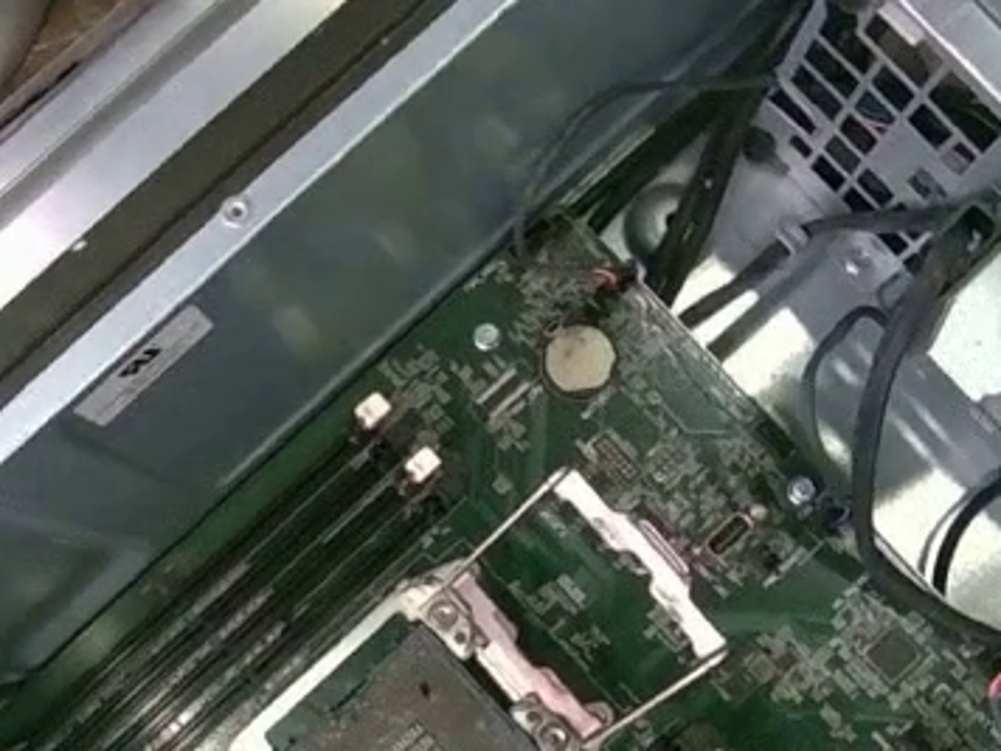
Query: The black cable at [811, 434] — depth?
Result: 33.3 cm.
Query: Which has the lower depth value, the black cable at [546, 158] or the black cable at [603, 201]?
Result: The black cable at [546, 158].
